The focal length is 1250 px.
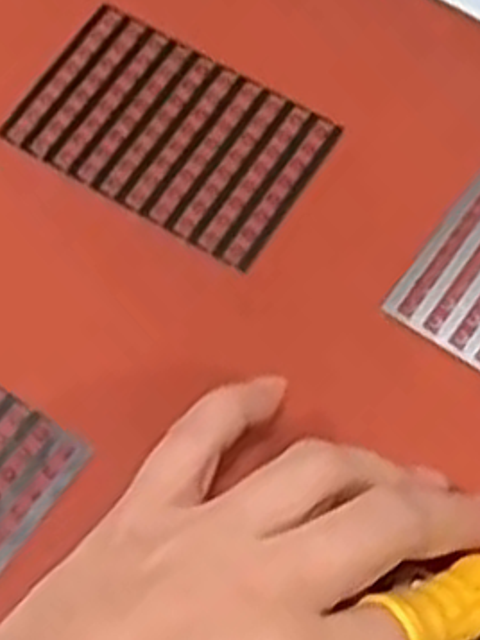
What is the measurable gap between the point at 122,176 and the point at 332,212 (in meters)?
0.061

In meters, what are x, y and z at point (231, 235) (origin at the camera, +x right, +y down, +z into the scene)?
(-0.002, -0.023, 0.349)

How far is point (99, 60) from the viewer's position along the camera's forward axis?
0.373 m

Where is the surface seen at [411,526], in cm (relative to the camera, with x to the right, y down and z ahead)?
(3.8, 4.6, 28.0)

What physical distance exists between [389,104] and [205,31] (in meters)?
0.061

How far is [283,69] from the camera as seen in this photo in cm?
37.4

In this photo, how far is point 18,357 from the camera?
0.351m

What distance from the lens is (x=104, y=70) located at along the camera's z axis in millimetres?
372

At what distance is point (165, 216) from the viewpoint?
1.156 feet

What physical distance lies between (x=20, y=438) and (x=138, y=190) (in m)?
0.081

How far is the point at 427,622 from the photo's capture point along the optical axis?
0.276 meters

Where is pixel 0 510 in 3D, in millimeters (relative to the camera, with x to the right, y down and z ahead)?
(-61, 48, 312)

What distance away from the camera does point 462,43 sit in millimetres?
373

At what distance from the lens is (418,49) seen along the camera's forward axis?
0.371m

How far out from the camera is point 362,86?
370 mm
